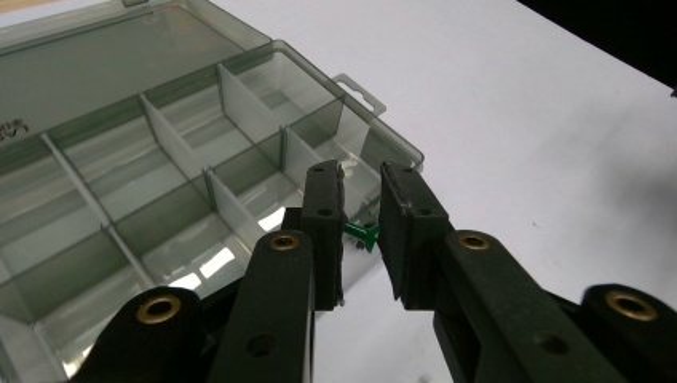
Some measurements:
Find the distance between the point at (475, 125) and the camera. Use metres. The camera is 0.282m from the point at (475, 125).
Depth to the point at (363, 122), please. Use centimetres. About 21.5cm from the camera.
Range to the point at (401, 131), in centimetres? 26.3cm or so.
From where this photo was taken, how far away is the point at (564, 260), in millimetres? Approximately 227mm.
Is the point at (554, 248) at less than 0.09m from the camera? No
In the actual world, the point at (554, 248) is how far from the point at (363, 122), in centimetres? Best guess: 15.4cm.
